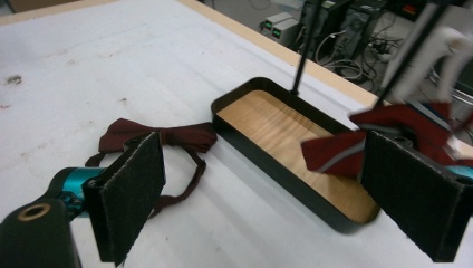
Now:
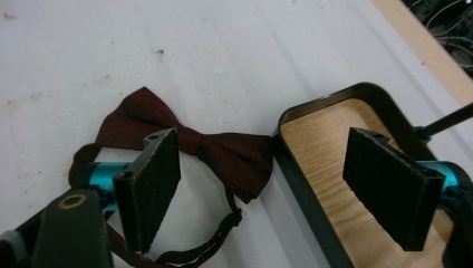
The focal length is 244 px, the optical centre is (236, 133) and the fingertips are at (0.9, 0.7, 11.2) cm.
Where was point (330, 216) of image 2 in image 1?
[261, 149]
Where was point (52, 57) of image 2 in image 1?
[46, 121]
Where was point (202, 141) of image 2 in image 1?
[168, 131]
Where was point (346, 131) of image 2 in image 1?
[255, 107]
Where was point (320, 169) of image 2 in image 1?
[247, 128]
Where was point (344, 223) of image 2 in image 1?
[271, 150]
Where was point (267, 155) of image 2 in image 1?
[212, 131]
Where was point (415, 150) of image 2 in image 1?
[296, 103]
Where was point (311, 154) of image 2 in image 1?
[239, 123]
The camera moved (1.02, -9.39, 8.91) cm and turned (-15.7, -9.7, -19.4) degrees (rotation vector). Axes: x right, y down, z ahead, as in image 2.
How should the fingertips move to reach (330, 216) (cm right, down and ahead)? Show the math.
Match in image 1: (261, 149)
Lens distortion: small
With the camera's turn undone = (261, 149) rotated by (15.7, 9.7, 19.4) degrees = (308, 97)
Shift in y = 97 - 216 = -119 px
Pixels from centre = 97 - 133 = -36 px
Depth = (focal length * move down - pixels from centre * move ahead) / shift = (244 * (-9.39) - (-36) * 8.91) / (-119) = (-2291.16 - (-320.76)) / (-119) = -1970.4 / (-119) = 16.6 cm
Right of the camera = (x - centre x) * depth / focal length = (330 - 236) * 16.6 / 244 = 6.4 cm
Down from the camera = (y - centre y) * depth / focal length = (216 - 133) * 16.6 / 244 = 5.6 cm
Offset = (right, down, depth) - fingertips = (6.4, 5.6, 16.6) - (0.9, 0.7, 11.2) = (5.5, 4.9, 5.4) cm
Would the fingertips close on that exact spot? no
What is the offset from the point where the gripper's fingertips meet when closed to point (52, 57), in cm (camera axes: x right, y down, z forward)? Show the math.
Match in image 1: (46, 121)
Lens distortion: small
With the camera's turn undone = (46, 121) rotated by (15.7, 9.7, 19.4) degrees = (117, 2)
Shift in x = 117 - 52 = 65 px
Pixels from centre = 117 - 236 = -119 px
Depth = (focal length * move right - pixels from centre * move ahead) / shift = (244 * 1.02 - (-119) * 8.91) / 65 = (248.88 - (-1060.29)) / 65 = 1309.17 / 65 = 20.1 cm
Right of the camera ~ -15.3 cm
Down from the camera ~ -6.4 cm
Offset = (right, down, depth) - fingertips = (-15.3, -6.4, 20.1) - (0.9, 0.7, 11.2) = (-16.2, -7.1, 8.9) cm
Would the fingertips close on that exact spot? no
